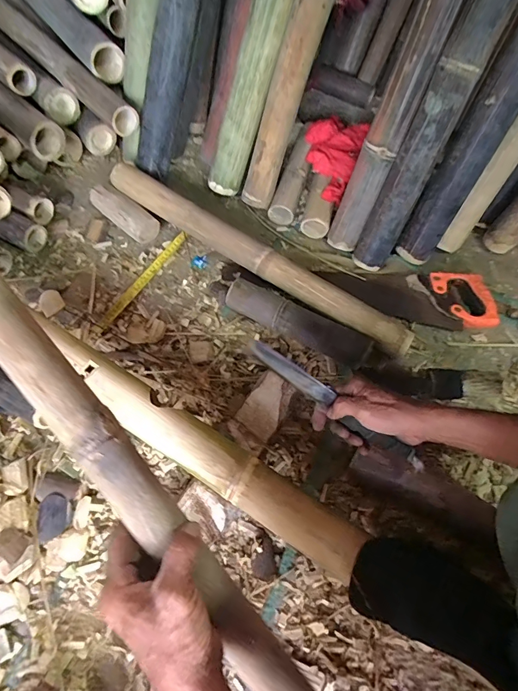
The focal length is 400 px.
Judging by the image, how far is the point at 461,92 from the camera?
586mm

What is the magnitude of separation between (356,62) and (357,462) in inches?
38.84

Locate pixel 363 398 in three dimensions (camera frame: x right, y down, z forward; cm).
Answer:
(12.8, 6.5, 49.4)

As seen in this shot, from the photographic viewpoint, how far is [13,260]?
77.6 cm

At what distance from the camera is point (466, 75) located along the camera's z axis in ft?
1.89

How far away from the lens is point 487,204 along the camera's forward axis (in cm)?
75.7

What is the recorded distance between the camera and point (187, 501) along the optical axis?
0.55 m

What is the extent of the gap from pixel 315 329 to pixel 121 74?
25.85 inches

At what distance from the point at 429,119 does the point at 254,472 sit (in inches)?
22.99

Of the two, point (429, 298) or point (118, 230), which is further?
point (118, 230)

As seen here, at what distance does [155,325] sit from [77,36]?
59.2 cm

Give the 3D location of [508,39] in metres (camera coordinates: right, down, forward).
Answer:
(0.350, -0.430, 0.565)

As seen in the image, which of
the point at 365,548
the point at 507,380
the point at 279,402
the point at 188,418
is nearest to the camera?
the point at 365,548

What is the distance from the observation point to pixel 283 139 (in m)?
0.77

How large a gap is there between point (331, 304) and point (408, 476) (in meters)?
0.30

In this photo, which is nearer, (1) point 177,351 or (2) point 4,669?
(2) point 4,669

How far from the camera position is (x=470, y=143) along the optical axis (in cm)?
64.4

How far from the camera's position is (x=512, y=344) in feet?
2.37

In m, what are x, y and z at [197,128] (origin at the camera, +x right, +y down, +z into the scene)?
(-0.142, -0.502, 0.931)

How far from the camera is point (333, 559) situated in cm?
47.9

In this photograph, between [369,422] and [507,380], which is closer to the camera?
[369,422]

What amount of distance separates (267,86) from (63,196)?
48.2 centimetres

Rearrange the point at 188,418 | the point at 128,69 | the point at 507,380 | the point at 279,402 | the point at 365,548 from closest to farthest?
1. the point at 365,548
2. the point at 188,418
3. the point at 279,402
4. the point at 507,380
5. the point at 128,69
